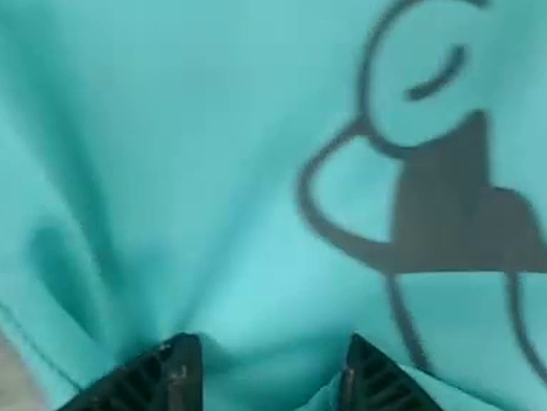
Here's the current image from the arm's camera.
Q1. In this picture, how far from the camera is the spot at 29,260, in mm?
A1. 120

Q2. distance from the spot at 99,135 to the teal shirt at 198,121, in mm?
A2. 19

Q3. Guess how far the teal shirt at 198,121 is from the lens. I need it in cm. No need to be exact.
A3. 13

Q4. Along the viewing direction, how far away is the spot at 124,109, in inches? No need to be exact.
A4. 5

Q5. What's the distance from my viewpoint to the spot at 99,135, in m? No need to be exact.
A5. 0.12

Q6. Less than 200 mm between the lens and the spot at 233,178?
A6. yes

